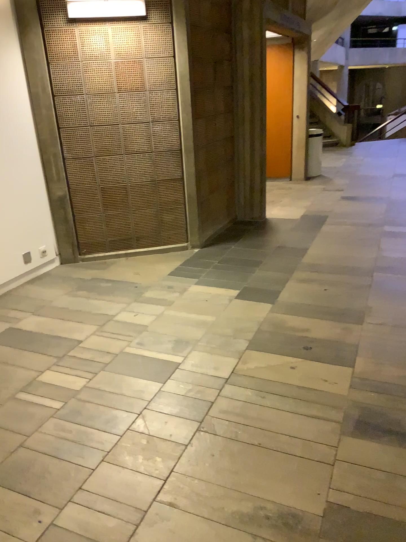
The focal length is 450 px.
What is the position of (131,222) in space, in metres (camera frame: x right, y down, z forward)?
(-0.67, -0.40, 4.22)

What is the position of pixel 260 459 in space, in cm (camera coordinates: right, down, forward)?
(24, 80, 186)

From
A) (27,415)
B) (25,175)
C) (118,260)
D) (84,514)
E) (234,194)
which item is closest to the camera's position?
(84,514)

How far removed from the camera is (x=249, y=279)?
3613mm

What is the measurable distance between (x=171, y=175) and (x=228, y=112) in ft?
3.49

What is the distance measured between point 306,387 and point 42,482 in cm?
129

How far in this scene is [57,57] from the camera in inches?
142

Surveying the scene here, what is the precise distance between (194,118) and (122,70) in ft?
2.81

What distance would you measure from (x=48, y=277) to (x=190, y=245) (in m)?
1.36

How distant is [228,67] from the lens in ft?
14.8

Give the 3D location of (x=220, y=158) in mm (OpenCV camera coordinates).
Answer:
(186, -1109, 4703)

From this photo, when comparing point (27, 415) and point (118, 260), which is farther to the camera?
point (118, 260)

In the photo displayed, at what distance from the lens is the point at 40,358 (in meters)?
2.67

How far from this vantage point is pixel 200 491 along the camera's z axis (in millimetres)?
1722

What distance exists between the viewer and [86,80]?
12.2ft

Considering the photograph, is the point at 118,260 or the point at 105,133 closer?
the point at 105,133

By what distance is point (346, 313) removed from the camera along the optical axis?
3004mm

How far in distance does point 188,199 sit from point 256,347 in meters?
1.98

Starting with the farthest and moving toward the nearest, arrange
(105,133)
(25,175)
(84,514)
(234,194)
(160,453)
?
(234,194)
(105,133)
(25,175)
(160,453)
(84,514)

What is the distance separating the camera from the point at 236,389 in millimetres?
2297

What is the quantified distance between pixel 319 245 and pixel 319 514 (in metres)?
3.00

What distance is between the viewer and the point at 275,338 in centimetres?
274
